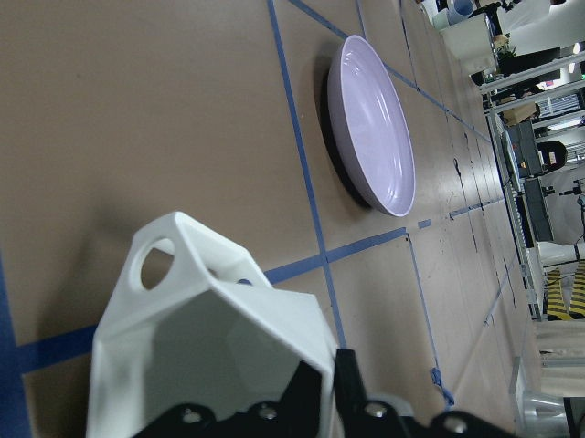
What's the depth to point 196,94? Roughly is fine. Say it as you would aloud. Twenty-five centimetres
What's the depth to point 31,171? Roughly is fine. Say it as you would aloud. Sixteen centimetres
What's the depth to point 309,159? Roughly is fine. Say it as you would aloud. Thirty-six centimetres
